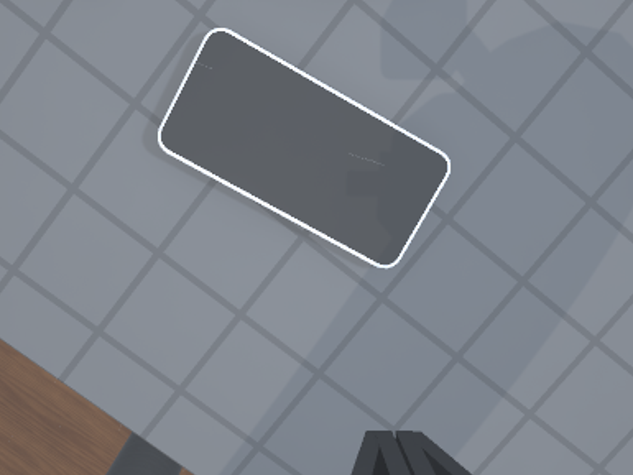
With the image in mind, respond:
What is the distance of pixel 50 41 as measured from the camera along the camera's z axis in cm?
24.2

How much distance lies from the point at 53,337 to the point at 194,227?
0.103 m

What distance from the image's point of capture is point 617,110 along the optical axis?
0.265 meters

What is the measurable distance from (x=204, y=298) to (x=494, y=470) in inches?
7.95

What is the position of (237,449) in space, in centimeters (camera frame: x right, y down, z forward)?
(-4.7, 12.5, 27.5)

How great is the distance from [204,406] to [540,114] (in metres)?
0.250

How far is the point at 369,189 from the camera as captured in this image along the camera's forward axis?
25.3 cm

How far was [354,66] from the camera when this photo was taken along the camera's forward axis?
253mm

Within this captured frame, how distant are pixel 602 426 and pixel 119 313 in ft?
0.958

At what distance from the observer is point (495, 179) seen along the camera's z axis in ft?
0.870

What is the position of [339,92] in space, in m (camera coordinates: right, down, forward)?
(0.012, -0.076, 0.248)

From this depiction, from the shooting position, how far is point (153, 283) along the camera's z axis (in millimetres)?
260

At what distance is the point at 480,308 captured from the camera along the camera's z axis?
274 millimetres

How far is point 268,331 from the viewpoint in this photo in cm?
26.8

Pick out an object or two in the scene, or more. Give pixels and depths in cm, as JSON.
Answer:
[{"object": "phone", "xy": [301, 148], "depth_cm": 24.8}]
